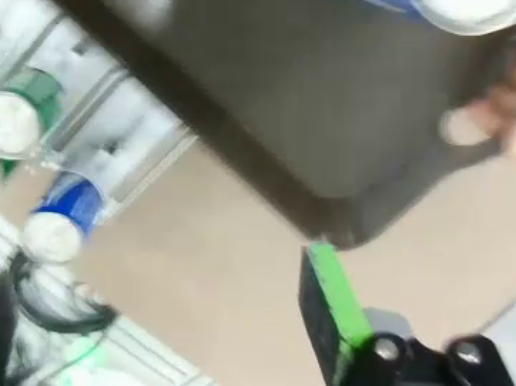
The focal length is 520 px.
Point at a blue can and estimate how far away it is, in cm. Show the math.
Position in the image: (60, 222)
Edge pixels: (39, 205), (87, 236)
Size in the image = √((87 - 39)² + (236 - 205)²) = 57 px
Physical size ≈ 4.5 cm
Depth = focal length · physical size / size in the image = 520 · 4.5 / 57 = 41.1 cm
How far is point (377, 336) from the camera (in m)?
0.098
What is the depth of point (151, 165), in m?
0.517
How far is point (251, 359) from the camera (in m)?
0.599
